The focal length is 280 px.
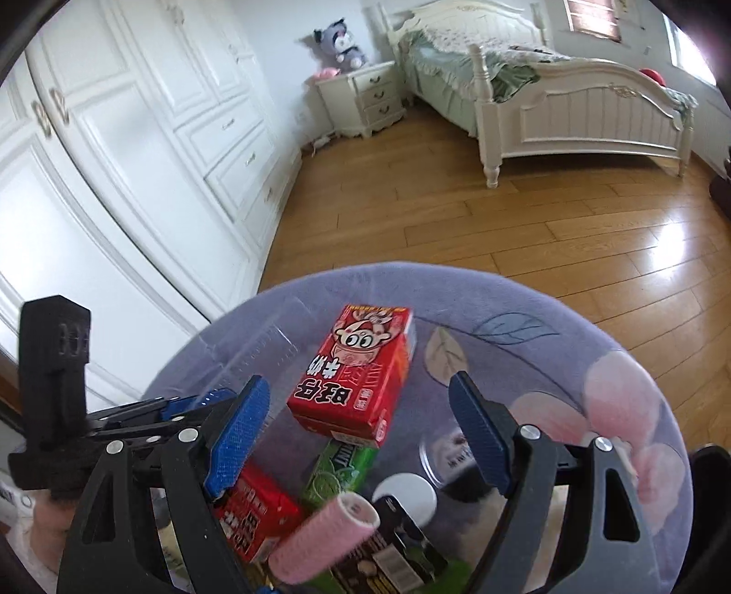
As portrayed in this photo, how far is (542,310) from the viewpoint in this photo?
0.169 meters

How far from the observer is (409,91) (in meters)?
2.096

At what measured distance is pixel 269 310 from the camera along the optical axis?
254 mm

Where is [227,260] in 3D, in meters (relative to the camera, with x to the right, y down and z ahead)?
(-0.498, -0.168, 0.987)

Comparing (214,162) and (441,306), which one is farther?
(214,162)

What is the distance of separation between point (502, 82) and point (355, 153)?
1285mm

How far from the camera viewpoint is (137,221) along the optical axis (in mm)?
565

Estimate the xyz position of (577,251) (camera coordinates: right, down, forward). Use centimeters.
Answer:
(82.0, -19.8, 79.9)

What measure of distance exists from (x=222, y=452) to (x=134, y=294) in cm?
73.9

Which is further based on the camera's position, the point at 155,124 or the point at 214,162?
the point at 214,162

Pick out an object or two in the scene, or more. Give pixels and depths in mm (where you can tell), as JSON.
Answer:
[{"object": "green packet", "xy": [338, 471], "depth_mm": 139}, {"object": "clear tray", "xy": [256, 347]}, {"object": "bed", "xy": [548, 92]}, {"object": "pink roller", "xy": [325, 535], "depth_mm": 101}, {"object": "white wardrobe", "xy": [114, 160]}, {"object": "white lid", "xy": [405, 496], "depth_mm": 133}]

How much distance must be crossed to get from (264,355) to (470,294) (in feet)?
0.565

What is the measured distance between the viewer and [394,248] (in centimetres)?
110.7

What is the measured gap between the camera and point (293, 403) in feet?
0.451

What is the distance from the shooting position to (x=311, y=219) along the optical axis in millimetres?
1466

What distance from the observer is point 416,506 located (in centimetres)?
12.8

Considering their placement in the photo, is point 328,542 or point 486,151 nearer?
point 328,542

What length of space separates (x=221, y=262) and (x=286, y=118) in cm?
173.6
